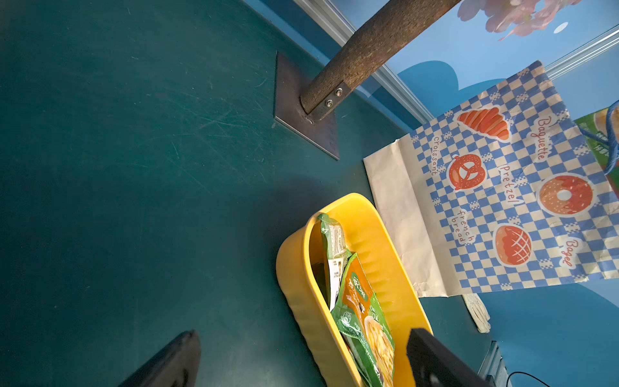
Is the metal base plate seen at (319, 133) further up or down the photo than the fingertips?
up
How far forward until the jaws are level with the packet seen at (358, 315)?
8.4 cm
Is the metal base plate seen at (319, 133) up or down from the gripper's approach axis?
up
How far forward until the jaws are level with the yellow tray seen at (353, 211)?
18.1 cm
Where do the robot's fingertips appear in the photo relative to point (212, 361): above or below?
above
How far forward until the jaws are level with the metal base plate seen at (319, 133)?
29.9 cm
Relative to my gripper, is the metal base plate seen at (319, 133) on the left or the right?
right
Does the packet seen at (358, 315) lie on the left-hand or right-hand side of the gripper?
right
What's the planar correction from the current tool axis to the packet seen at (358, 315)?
5.2 cm right; 10.0 cm down
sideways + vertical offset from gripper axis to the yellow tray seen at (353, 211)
6.1 cm right; 4.3 cm down
